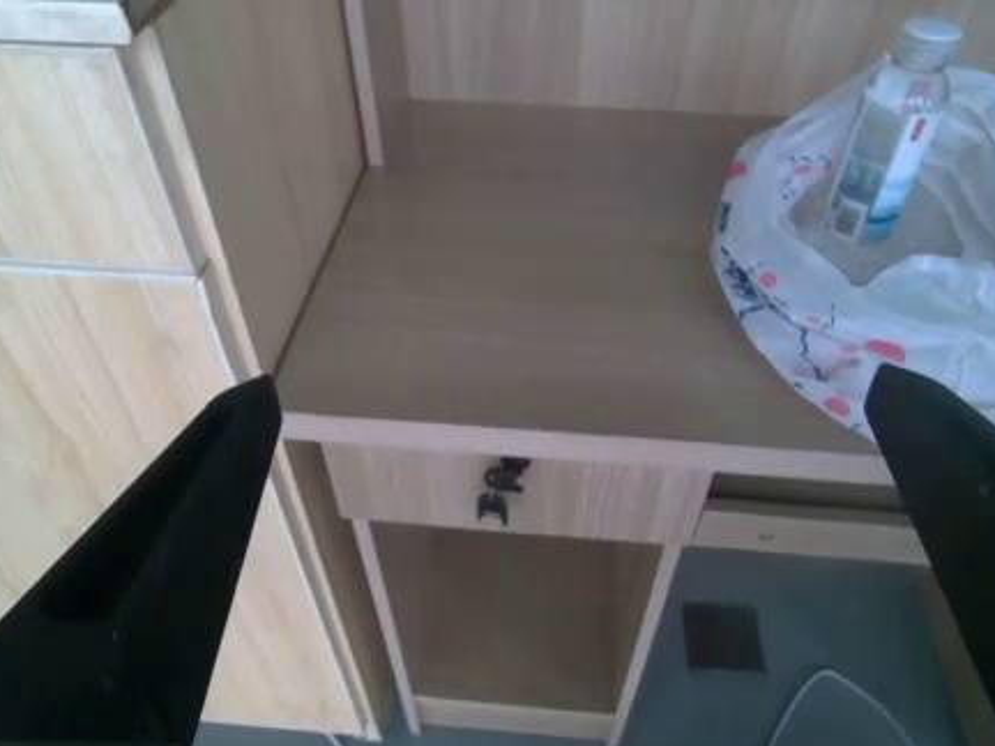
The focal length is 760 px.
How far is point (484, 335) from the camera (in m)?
0.571
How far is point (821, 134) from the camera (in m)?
0.578
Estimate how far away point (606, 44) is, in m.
0.739
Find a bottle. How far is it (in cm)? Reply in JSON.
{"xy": [906, 95], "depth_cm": 51.2}
